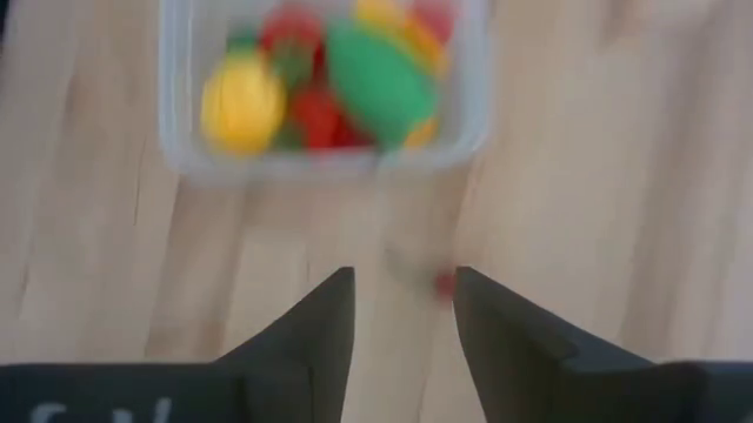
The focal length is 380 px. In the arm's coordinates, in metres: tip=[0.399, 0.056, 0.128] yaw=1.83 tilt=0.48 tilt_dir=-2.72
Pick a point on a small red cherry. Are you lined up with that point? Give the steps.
Small red cherry: pixel (444, 283)
Spot straight below the gripper: (407, 266)
Offset right in the image ≈ 0.023 m
Offset up in the image ≈ -0.011 m
Image right, in the arm's axes = (cos(yaw), sin(yaw)) = (cos(1.83), sin(1.83)) = (-0.256, 0.967)
Image up, in the arm's axes = (-sin(yaw), cos(yaw)) = (-0.967, -0.256)
Move = offset right × image right + offset up × image up = 0.023 × (-0.256, 0.967) + (-0.011) × (-0.967, -0.256) = (0.005, 0.025) m
Goal = tip + move = (0.399, 0.056) + (0.005, 0.025) = (0.404, 0.081) m
Length of the move = √(0.005² + 0.025²) = 0.025 m
Lined up (within 0.02 m)? 0.025 ≥ 0.02, so no
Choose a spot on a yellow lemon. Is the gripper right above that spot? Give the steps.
Yellow lemon: pixel (241, 102)
Spot straight below the gripper: (407, 266)
Offset right in the image ≈ -0.087 m
Offset up in the image ≈ 0.086 m
Image right, in the arm's axes = (cos(yaw), sin(yaw)) = (cos(1.83), sin(1.83)) = (-0.256, 0.967)
Image up, in the arm's axes = (-sin(yaw), cos(yaw)) = (-0.967, -0.256)
Move = offset right × image right + offset up × image up = -0.087 × (-0.256, 0.967) + 0.086 × (-0.967, -0.256) = (-0.061, -0.106) m
Goal = tip + move = (0.399, 0.056) + (-0.061, -0.106) = (0.338, -0.050) m
Length of the move = √((-0.061)² + (-0.106)²) = 0.122 m
Lined up (within 0.02 m)? 0.122 ≥ 0.02, so no
